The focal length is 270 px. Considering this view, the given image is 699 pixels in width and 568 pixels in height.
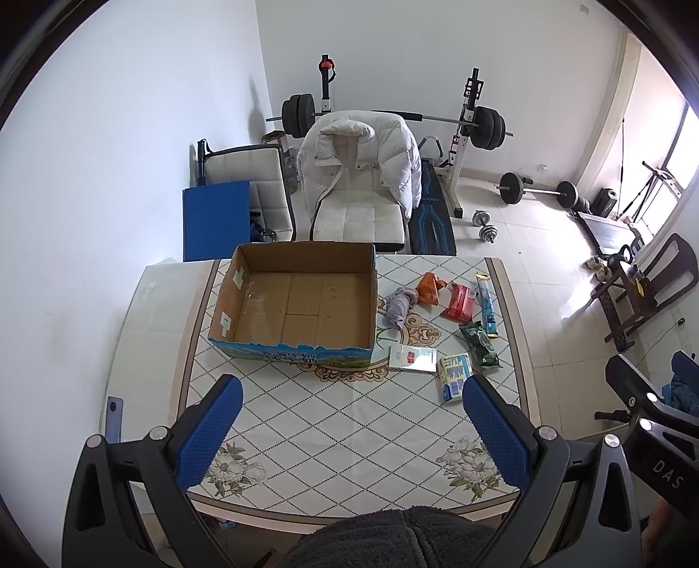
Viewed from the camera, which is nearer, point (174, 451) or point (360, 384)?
point (174, 451)

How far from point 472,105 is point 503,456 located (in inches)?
80.50

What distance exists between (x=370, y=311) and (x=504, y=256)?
1.527 meters

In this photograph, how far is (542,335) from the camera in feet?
4.398

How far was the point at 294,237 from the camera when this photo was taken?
1234mm

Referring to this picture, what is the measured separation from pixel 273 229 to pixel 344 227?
33.7cm

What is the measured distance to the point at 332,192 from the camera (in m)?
1.349

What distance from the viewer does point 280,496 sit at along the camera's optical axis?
0.414 metres

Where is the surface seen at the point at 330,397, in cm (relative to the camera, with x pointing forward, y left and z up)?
(53.2, 4.6, -21.3)

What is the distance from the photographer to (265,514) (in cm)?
38.8

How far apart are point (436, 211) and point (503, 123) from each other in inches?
33.13

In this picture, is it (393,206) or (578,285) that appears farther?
(578,285)

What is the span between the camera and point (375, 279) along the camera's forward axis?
1.802 feet

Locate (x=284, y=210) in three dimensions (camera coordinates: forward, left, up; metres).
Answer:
(1.126, 0.307, 0.387)

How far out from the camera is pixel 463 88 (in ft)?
4.775

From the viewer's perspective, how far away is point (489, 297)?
2.029 ft

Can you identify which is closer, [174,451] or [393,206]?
[174,451]

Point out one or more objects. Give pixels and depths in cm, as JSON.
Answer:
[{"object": "white puffy jacket", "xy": [361, 162], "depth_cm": 121.6}, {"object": "table", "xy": [350, 437], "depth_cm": 48.6}, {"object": "flat white box", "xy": [413, 359], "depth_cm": 56.5}, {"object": "small blue-and-yellow carton", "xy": [454, 376], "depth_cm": 50.6}, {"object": "orange packet", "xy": [430, 289], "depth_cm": 62.2}, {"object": "barbell", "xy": [411, 116], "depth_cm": 145.4}]
